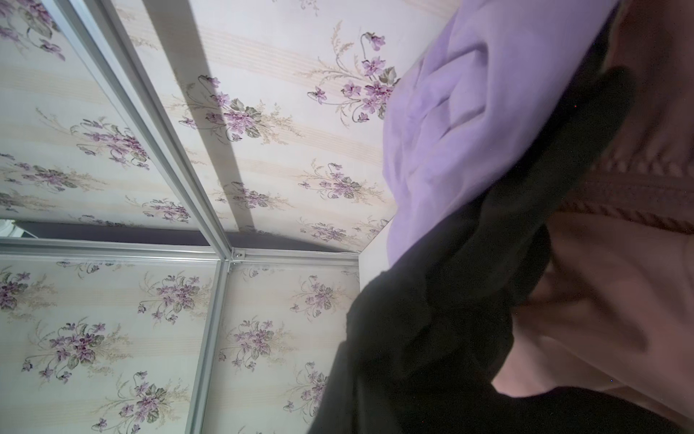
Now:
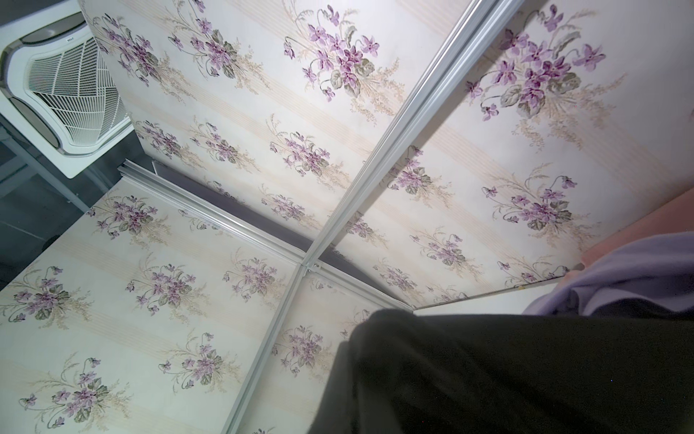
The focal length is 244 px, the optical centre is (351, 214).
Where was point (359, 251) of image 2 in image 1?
[277, 222]
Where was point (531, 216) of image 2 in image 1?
[374, 104]
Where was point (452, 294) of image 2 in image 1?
[376, 225]
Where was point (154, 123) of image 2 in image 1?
out of view
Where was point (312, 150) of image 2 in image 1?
[122, 133]
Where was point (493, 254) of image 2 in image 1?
[377, 167]
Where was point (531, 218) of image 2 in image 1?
[376, 107]
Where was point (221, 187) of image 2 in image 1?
[96, 218]
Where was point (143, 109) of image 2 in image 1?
out of view
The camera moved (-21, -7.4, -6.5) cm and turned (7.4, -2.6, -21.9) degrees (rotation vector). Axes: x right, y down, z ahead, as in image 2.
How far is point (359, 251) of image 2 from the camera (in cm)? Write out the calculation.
Same point in image 1: (277, 222)
Lens distortion: small
Without the rotation = (277, 222) rotated by (-7.4, 2.6, 21.9) degrees = (285, 227)
Parallax in x = 285 - 359 = -74 px
Pixels from centre = 285 - 351 = -66 px
Depth = (focal length × move right - pixels from centre × move ahead) / parallax = (244 × (-21) - (-66) × (-6.5)) / (-74) = (-5124 - 429) / (-74) = -5553 / (-74) = 75.0 cm
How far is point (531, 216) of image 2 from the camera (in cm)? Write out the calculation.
Same point in image 1: (374, 104)
Lens distortion: small
Without the rotation = (374, 104) rotated by (-7.4, 2.6, 21.9) degrees = (416, 156)
Parallax in x = 416 - 531 = -115 px
Pixels from centre = 416 - 351 = 65 px
Depth = (focal length × move right - pixels from centre × move ahead) / parallax = (244 × (-21) - 65 × (-6.5)) / (-115) = (-5124 - (-422.5)) / (-115) = -4701.5 / (-115) = 40.9 cm
